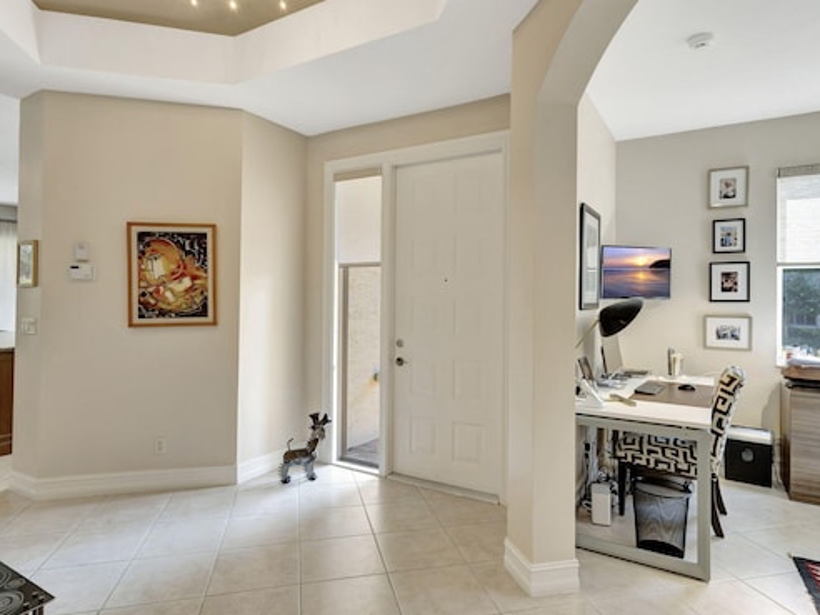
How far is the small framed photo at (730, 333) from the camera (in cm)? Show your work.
Endpoints: (704, 333), (751, 333)
Real size ≈ 36.8 cm
Size in pixels = 751 − 704 = 47 px
Focal length ≈ 490 px
Depth = focal length × real size ÷ size in pixels = 490 × 36.8 ÷ 47 = 383.7 cm
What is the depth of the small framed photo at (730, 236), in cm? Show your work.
Endpoints: (728, 218), (728, 253)
Real size ≈ 27.6 cm
Size in pixels = 253 − 218 = 35 px
Depth = focal length × real size ÷ size in pixels = 490 × 27.6 ÷ 35 = 386.4 cm
